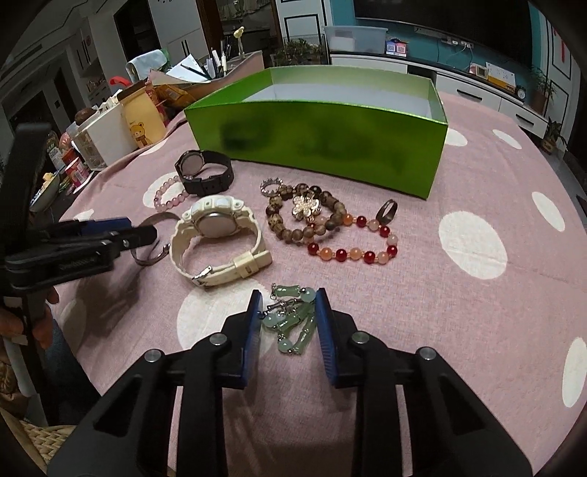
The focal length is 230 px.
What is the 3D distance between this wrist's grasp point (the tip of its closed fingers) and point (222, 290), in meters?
0.052

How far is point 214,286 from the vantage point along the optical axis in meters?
0.151

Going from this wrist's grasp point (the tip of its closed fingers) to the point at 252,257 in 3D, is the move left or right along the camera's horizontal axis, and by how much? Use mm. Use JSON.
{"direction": "left", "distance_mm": 24}

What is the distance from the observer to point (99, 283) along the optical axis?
16.7 cm

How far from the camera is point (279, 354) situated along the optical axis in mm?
117

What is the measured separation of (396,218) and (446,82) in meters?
1.831

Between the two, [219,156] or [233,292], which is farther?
[219,156]

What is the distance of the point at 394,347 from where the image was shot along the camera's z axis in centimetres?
10.8

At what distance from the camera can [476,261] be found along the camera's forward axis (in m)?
0.128

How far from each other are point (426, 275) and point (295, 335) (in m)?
0.095

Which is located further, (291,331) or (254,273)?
(254,273)

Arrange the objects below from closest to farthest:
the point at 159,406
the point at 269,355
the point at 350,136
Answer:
the point at 159,406 → the point at 269,355 → the point at 350,136

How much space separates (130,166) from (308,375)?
0.422 m

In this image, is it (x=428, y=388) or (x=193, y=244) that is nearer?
(x=428, y=388)

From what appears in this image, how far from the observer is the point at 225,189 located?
217mm

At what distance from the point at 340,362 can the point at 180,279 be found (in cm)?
13.7

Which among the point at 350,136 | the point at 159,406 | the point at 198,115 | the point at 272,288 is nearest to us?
the point at 159,406

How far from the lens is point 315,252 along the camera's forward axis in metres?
0.155

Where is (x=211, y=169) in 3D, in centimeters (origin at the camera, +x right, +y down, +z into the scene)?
(-9.4, -8.2, 25.0)

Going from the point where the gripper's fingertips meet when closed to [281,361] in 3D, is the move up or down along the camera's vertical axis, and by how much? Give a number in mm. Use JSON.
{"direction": "down", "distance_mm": 33}

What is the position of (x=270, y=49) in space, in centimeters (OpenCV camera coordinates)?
(-33.7, -315.8, 279.3)

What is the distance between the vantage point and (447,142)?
0.231 metres

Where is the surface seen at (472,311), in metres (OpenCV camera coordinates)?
(0.121, 0.049, 0.108)

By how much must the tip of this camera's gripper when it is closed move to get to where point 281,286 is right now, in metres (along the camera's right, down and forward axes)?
(-0.006, -0.006, 0.013)

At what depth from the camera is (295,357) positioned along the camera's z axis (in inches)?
4.53

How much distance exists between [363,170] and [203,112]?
0.181m

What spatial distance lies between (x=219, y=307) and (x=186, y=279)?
0.132ft
